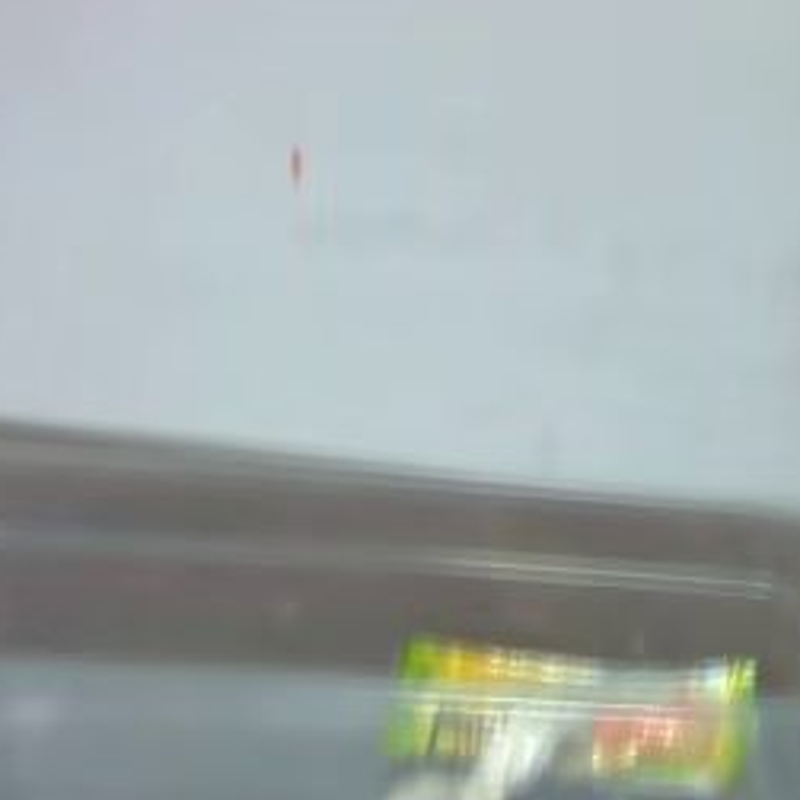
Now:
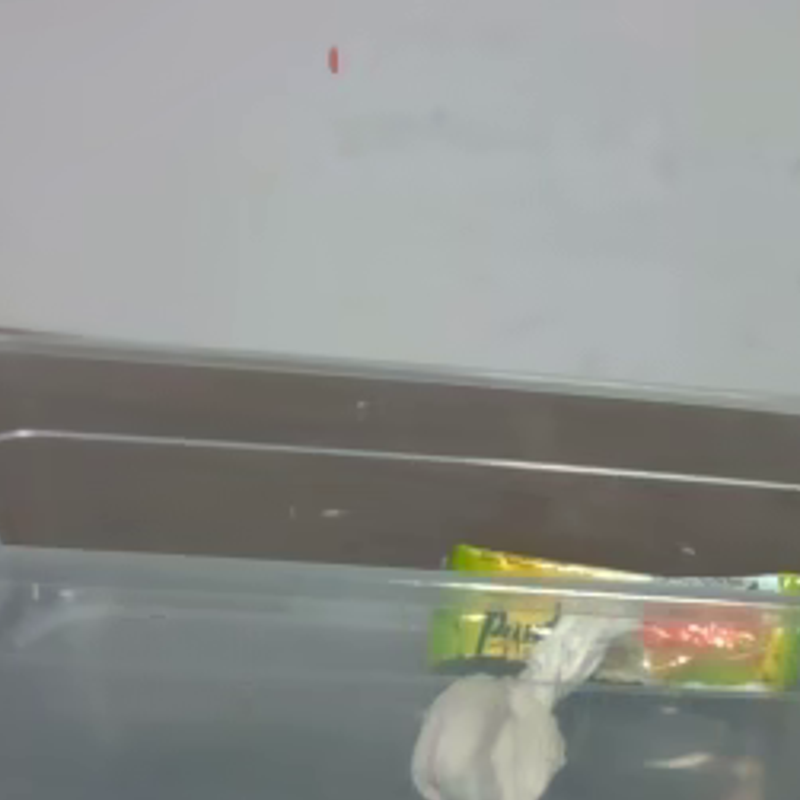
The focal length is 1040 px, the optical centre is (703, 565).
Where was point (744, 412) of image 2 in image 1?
[691, 512]
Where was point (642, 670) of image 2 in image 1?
[592, 765]
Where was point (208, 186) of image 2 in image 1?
[171, 289]
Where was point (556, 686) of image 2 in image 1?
[507, 782]
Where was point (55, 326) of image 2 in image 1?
[12, 423]
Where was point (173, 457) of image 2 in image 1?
[128, 557]
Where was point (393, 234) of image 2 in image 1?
[352, 335]
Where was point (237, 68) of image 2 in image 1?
[202, 178]
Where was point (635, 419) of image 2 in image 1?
[586, 519]
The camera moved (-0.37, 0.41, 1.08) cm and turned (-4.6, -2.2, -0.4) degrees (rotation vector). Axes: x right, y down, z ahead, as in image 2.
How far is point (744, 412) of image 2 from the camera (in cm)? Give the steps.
Same point in image 1: (691, 512)
Lens distortion: small
With the camera's turn undone = (691, 512) rotated by (4.6, 2.2, 0.4) degrees = (732, 428)
Shift in y = 428 - 412 = 16 px
Pixels from centre = 428 - 565 = -137 px
Depth = (focal length × move down - pixels from centre × move ahead) / shift = (1040 × 0.41 - (-137) × 1.08) / 16 = (426.4 - (-147.96)) / 16 = 574.36 / 16 = 35.9 cm
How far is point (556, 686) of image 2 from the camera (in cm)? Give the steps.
Same point in image 1: (507, 782)
Lens distortion: small
With the camera's turn undone = (507, 782) rotated by (4.6, 2.2, 0.4) degrees = (549, 694)
Shift in y = 694 - 686 = 8 px, too small to triangulate
Depth by eye ≈ 27.1 cm
